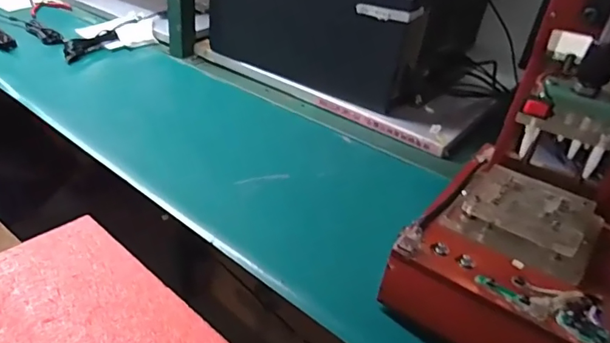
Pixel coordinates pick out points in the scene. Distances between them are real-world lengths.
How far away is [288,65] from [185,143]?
0.256m

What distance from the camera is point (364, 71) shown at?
784 mm

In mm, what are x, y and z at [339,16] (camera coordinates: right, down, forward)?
(49, -238, 761)

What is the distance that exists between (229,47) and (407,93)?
1.097ft

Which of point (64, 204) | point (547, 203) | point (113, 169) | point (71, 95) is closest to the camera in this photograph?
point (547, 203)

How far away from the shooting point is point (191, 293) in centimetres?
128.6

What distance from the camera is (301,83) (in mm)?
866

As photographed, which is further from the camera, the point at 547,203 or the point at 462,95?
the point at 462,95

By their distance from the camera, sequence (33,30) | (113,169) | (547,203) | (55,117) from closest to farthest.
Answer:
(547,203) < (113,169) < (55,117) < (33,30)

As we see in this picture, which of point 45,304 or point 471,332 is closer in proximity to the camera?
point 471,332

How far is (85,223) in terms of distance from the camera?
0.630 m

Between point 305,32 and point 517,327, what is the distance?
0.555m

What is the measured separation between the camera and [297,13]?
80.8 centimetres

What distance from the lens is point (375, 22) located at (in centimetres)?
73.1

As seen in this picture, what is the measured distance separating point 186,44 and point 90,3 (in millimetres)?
477

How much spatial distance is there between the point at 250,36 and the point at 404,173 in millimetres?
385

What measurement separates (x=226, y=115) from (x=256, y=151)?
3.69 inches

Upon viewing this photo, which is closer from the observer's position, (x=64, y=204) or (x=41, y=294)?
(x=41, y=294)

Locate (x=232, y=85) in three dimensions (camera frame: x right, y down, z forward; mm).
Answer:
(-134, -155, 861)

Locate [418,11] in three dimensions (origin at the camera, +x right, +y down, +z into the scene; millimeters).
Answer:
(151, -223, 711)

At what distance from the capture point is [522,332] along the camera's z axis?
1.393ft

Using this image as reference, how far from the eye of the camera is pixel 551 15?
0.465 meters

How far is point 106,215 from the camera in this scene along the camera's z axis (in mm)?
1250
